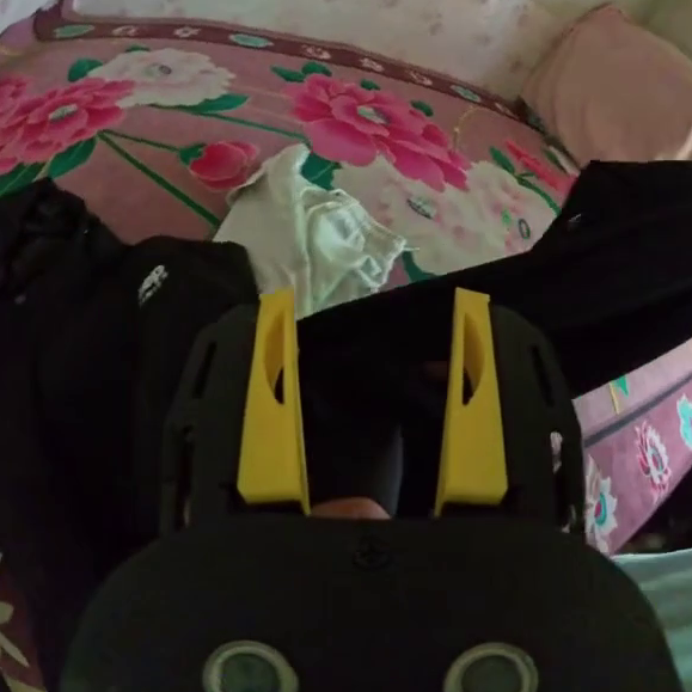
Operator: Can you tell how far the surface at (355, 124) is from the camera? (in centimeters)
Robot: About 83.2 centimeters.
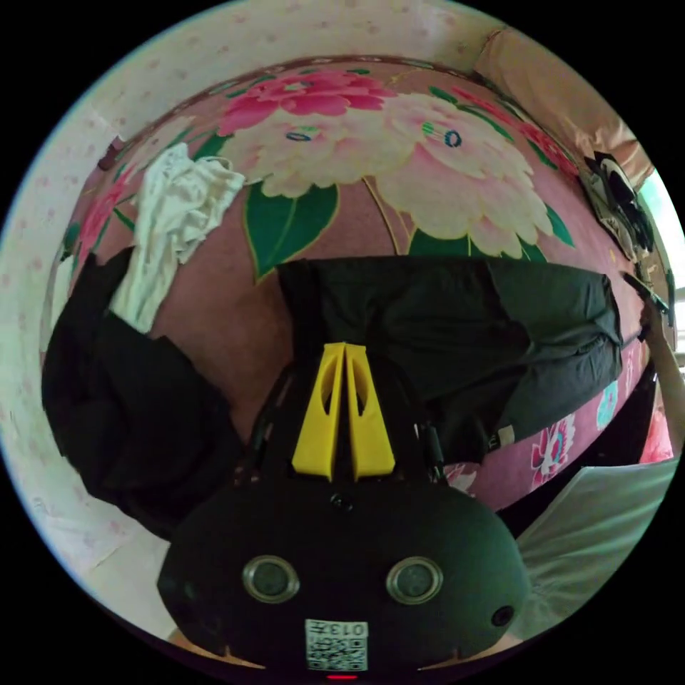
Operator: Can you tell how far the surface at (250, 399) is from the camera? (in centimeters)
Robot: About 22.6 centimeters.
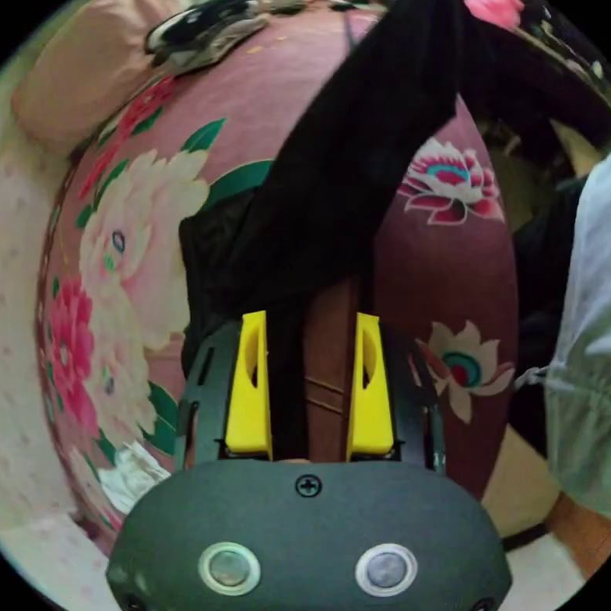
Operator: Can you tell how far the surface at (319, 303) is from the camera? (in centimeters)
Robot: About 24.4 centimeters.
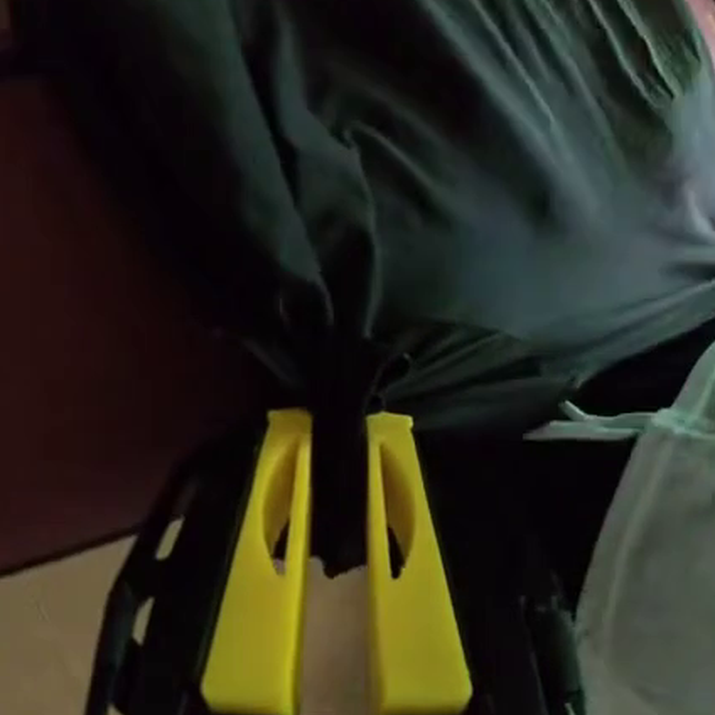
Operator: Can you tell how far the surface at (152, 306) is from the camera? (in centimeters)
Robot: About 18.9 centimeters.
